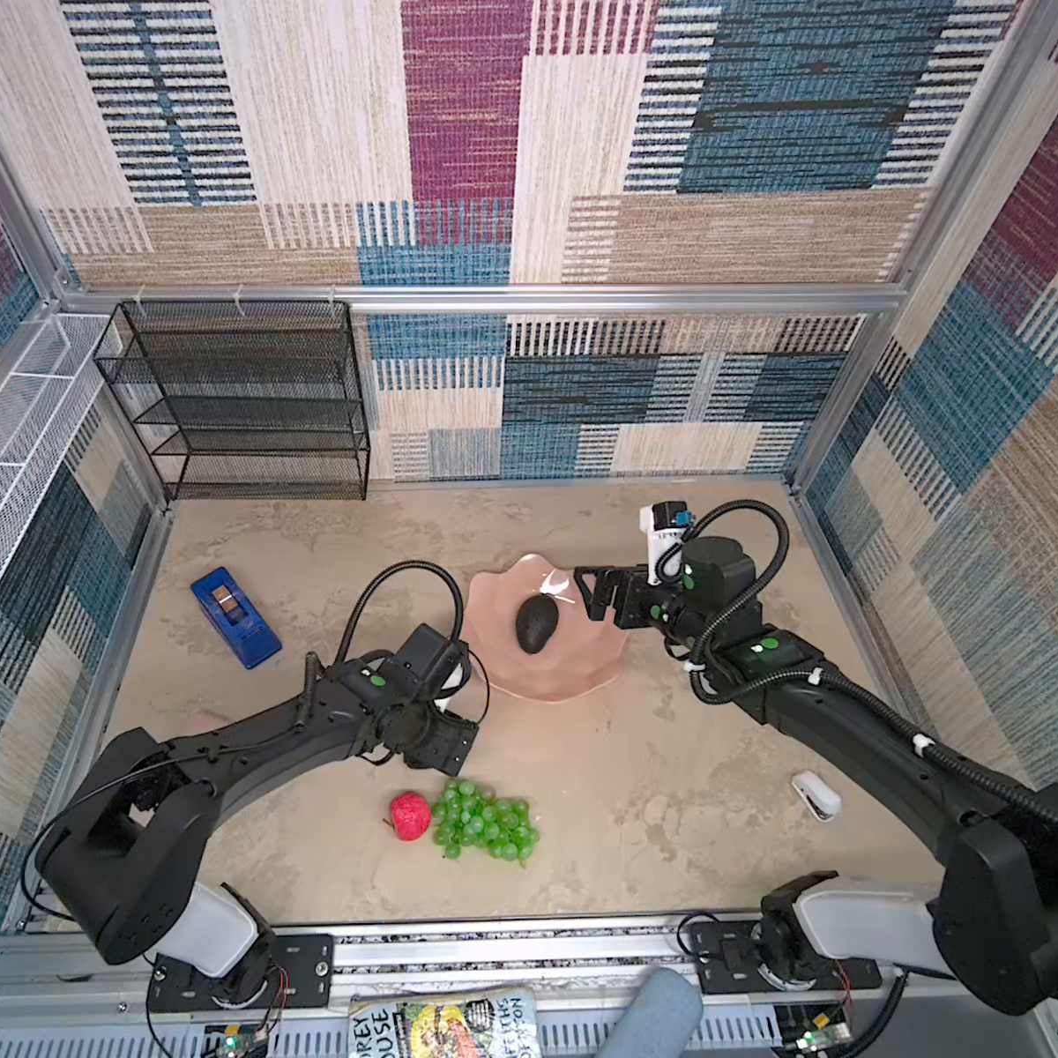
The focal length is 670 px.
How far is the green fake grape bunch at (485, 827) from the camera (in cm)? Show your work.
Real size ~ 13.1 cm
Edge pixels: (433, 814), (537, 840)
Size in pixels = sqrt((537 - 433)**2 + (840 - 814)**2) = 107 px
Depth = focal length * real size / size in pixels = 670 * 13.1 / 107 = 82.0 cm
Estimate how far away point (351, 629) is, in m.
0.748
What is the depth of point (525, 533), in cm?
117.4
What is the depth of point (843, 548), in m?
1.151
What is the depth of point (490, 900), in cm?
79.8
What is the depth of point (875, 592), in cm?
107.4
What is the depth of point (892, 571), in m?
1.028
